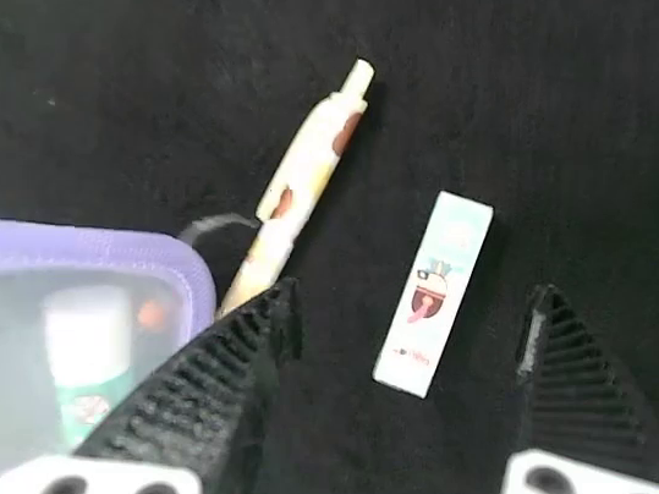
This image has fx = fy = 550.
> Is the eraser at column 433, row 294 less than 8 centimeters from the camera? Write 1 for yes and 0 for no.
0
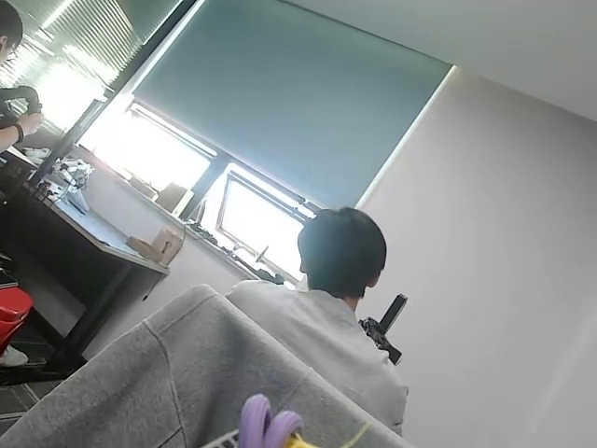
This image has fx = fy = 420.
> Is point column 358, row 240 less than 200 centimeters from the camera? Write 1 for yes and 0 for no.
1
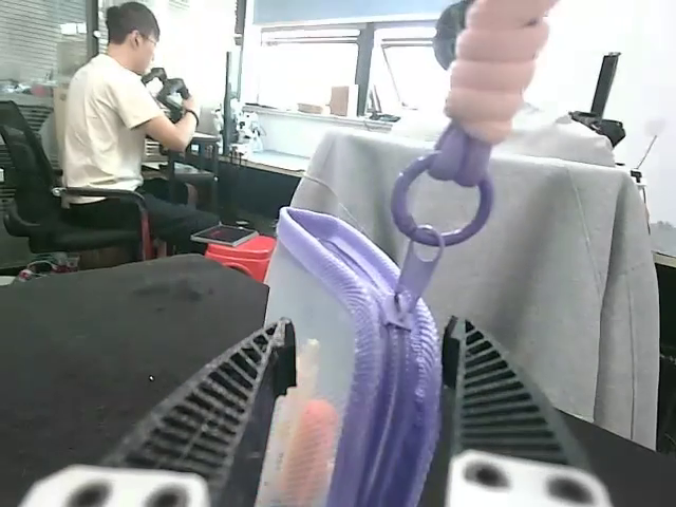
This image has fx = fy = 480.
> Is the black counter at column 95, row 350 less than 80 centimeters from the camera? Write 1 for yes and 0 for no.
1
